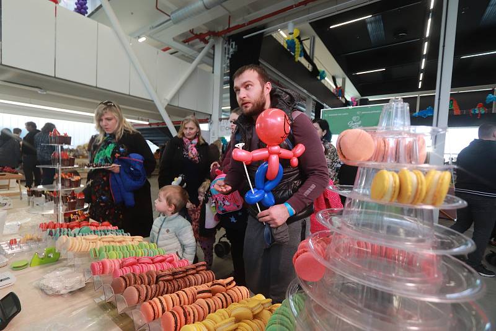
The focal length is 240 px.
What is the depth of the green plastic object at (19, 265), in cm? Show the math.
Edge pixels: (10, 266), (29, 263)
Actual span ≈ 8.0 cm
Apparent span = √((29 - 10)² + (266 - 263)²) = 19 px
Distance = focal length × actual span / apparent span = 240 × 8.0 / 19 = 101.1 cm
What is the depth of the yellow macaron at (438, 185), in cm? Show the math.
Edge pixels: (437, 170), (437, 206)
Actual span ≈ 6.3 cm
Apparent span = 206 - 170 = 36 px
Distance = focal length × actual span / apparent span = 240 × 6.3 / 36 = 42.0 cm
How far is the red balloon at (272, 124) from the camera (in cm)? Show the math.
Edge pixels: (272, 108), (272, 145)
Actual span ≈ 13.7 cm
Apparent span = 145 - 108 = 37 px
Distance = focal length × actual span / apparent span = 240 × 13.7 / 37 = 88.9 cm
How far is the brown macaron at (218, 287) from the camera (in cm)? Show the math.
Edge pixels: (210, 289), (224, 284)
Actual span ≈ 5.1 cm
Apparent span = √((224 - 210)² + (289 - 284)²) = 15 px
Distance = focal length × actual span / apparent span = 240 × 5.1 / 15 = 81.6 cm
